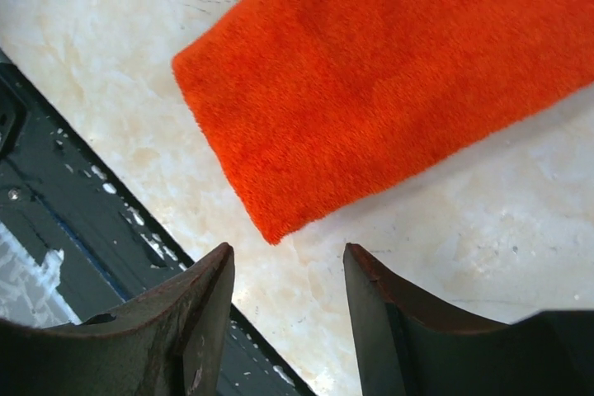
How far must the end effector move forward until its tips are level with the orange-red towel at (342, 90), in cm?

About 8.3cm along the axis.

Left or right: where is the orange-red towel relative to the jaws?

Right!

